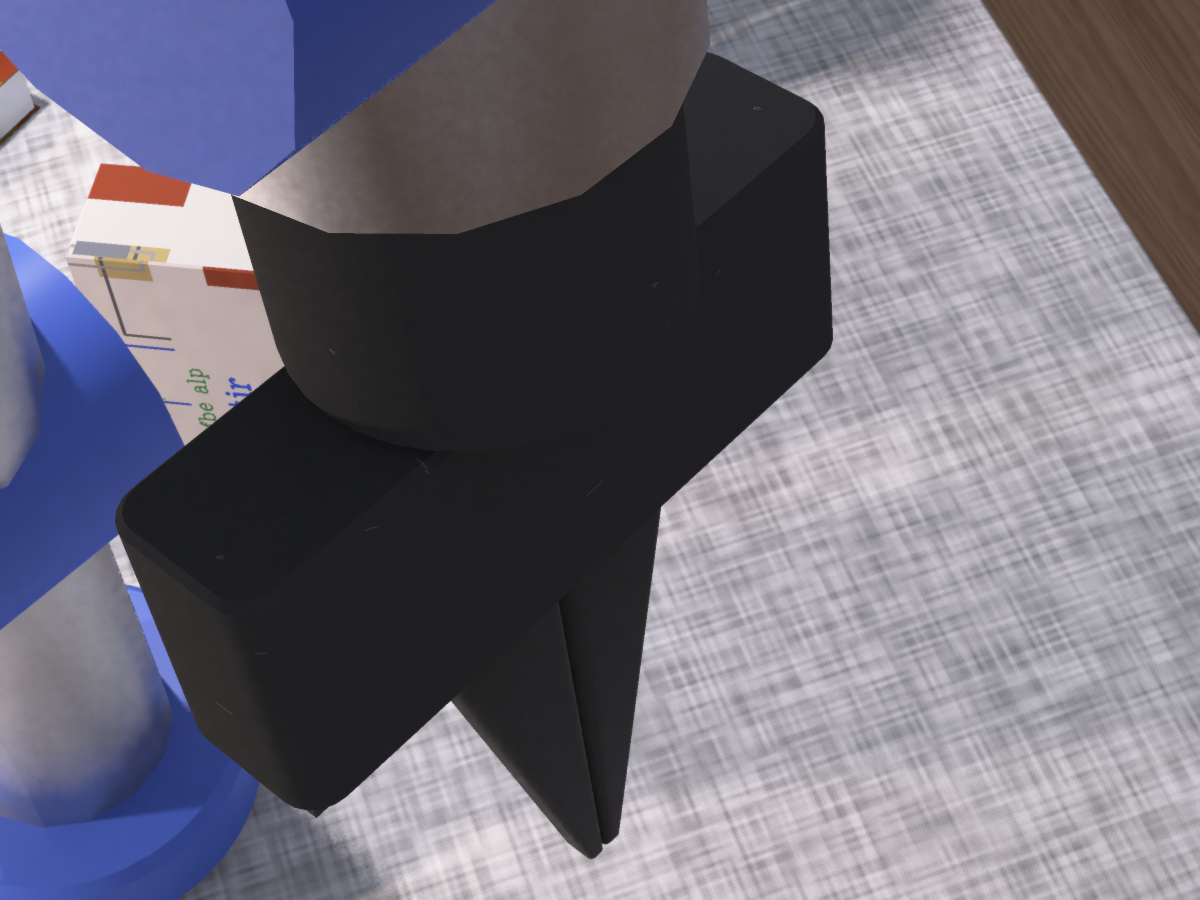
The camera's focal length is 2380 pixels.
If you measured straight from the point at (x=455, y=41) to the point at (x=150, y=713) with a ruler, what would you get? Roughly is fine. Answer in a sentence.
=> A string stretched from the point at (x=455, y=41) to the point at (x=150, y=713) would measure 57 centimeters.
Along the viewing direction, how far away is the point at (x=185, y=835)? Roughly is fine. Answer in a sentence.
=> The distance between the camera and the point at (x=185, y=835) comes out to 83 centimeters.
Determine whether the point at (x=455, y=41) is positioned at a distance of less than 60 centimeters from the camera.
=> yes
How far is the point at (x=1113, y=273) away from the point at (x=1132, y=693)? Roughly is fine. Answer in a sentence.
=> Measured point to point, the point at (x=1113, y=273) and the point at (x=1132, y=693) are 20 centimeters apart.
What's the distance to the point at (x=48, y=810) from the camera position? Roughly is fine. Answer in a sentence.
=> The point at (x=48, y=810) has a depth from the camera of 82 centimeters.
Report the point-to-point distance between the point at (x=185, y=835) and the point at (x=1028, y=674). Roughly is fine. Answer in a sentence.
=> The real-world distance between the point at (x=185, y=835) and the point at (x=1028, y=674) is approximately 31 centimeters.
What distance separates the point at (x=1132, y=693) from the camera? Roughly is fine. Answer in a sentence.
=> The point at (x=1132, y=693) is at a depth of 88 centimeters.
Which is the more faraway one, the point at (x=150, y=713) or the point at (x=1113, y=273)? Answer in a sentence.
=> As for the point at (x=150, y=713) and the point at (x=1113, y=273), the farther away is the point at (x=1113, y=273).
